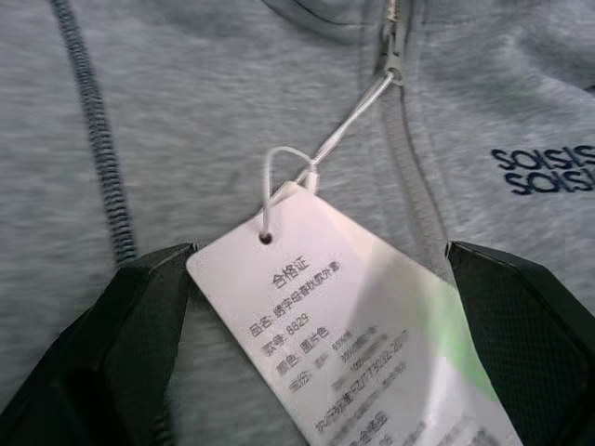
Between the spot at pixel 545,364 and the spot at pixel 298,272, the one that comes first in depth is the spot at pixel 545,364.
distance from the spot at pixel 40,162 to the spot at pixel 482,26 is roughly 19 cm
Seen from the camera, the spot at pixel 353,338 lies at a depth of 10 cm.
